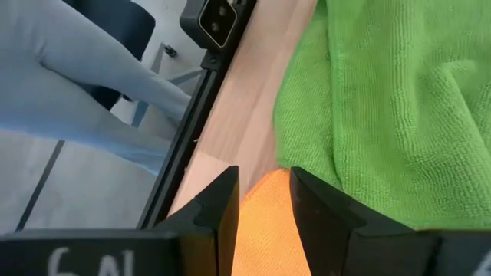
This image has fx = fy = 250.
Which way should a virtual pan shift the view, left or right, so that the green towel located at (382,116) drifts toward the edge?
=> left
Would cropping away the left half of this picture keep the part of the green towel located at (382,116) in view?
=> yes
